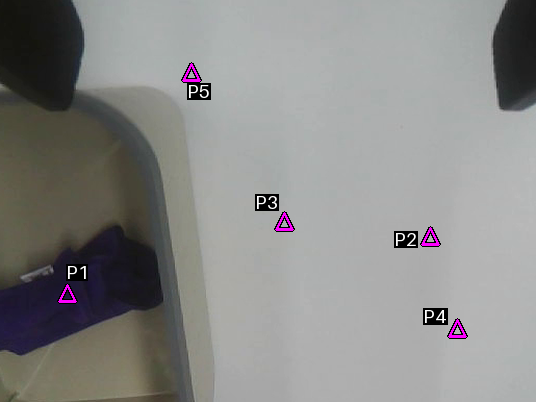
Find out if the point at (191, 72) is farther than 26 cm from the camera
Yep.
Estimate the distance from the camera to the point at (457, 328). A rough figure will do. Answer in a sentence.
The point at (457, 328) lies at roughly 51 cm from the camera.
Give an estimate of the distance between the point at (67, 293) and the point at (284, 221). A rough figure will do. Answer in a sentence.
The straight-line distance between the point at (67, 293) and the point at (284, 221) is 19 cm.
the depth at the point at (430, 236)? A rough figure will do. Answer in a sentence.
The camera depth at the point at (430, 236) is 49 cm.
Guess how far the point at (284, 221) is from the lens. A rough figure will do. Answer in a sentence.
The point at (284, 221) sits 48 cm from the camera.
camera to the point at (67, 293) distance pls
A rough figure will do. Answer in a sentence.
The point at (67, 293) has a depth from the camera of 42 cm.
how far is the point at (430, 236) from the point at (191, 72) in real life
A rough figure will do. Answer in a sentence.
Going straight from the point at (191, 72) to the point at (430, 236) covers 26 cm.
